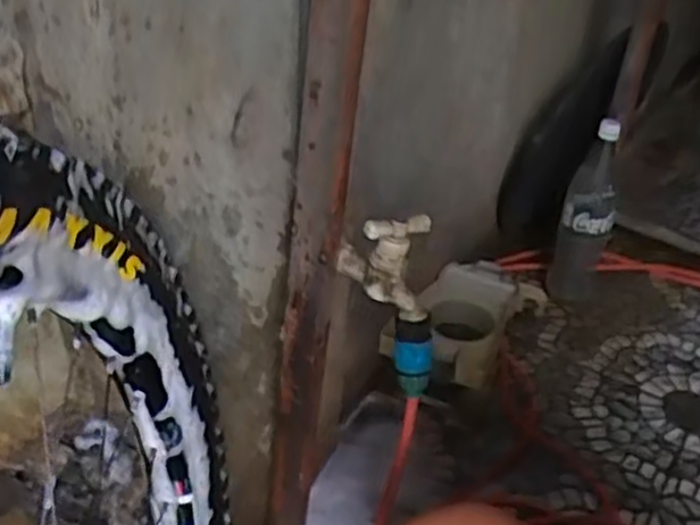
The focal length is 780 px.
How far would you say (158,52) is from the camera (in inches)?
20.00

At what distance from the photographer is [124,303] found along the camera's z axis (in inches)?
18.01

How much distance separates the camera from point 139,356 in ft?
1.633

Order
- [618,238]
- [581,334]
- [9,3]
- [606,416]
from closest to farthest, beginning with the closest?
[9,3], [606,416], [581,334], [618,238]

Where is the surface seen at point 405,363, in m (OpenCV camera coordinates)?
(0.048, 0.087, 0.676)

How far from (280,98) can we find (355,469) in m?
0.557

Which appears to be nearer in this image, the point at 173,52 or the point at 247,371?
the point at 173,52

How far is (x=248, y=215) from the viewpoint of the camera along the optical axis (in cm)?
65.8

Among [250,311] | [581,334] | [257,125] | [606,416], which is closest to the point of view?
[257,125]

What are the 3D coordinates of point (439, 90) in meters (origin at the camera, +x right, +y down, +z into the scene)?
(0.129, -0.249, 1.125)

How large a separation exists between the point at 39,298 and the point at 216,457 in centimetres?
29.6

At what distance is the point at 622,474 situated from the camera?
1.038 metres

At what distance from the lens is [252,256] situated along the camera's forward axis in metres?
0.689

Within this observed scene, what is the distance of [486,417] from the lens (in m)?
1.119

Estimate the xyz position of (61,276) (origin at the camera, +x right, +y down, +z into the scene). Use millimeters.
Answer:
(-138, 7, 381)

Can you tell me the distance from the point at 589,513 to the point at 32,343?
2.335 ft

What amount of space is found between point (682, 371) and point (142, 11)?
1.032 m

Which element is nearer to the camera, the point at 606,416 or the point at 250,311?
the point at 250,311

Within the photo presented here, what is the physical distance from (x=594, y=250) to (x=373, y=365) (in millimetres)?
556

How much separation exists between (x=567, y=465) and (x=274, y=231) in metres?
0.583

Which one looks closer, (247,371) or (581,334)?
(247,371)

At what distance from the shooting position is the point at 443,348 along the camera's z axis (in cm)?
111.4

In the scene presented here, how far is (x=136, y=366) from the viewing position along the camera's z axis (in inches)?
19.92
